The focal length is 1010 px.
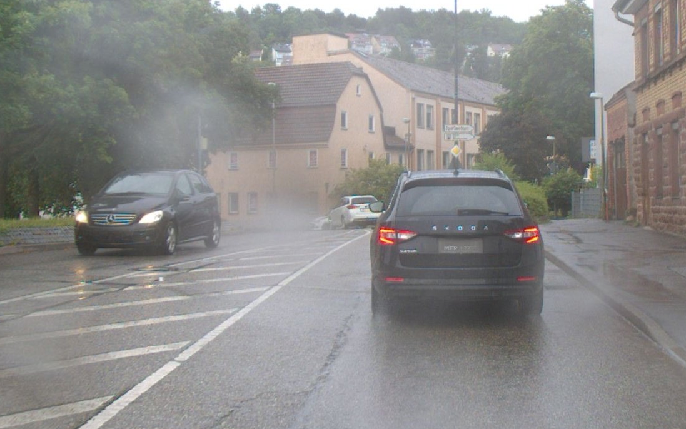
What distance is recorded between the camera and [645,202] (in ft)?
85.6

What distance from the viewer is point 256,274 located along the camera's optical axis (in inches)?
577

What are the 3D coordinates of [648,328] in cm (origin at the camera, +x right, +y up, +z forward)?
(282, -100, 924)

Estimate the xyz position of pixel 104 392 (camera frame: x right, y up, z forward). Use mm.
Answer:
(-1601, -1135, 6979)

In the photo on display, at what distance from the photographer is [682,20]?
21.0 metres

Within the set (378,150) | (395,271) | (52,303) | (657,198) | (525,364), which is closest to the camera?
(525,364)

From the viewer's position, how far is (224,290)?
42.0 ft

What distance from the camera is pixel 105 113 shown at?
27022 mm

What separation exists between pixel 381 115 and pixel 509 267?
7019 centimetres

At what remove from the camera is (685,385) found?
7142 millimetres

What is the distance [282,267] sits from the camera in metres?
15.9

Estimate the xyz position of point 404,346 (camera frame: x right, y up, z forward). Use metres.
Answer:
(0.55, -1.12, 9.12)

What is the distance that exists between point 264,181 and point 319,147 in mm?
5417

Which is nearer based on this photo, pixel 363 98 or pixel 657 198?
pixel 657 198

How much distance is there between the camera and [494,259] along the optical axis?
363 inches

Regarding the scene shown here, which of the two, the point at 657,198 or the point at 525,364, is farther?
the point at 657,198

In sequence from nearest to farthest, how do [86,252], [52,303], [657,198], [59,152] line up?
[52,303]
[86,252]
[657,198]
[59,152]

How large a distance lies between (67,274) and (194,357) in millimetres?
7390

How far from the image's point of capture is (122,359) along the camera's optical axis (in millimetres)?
8184

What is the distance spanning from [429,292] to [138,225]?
10.7 m

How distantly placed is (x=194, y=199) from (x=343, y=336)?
11437 millimetres

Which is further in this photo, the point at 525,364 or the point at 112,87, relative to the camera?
the point at 112,87

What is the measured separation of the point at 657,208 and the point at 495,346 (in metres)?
16.5
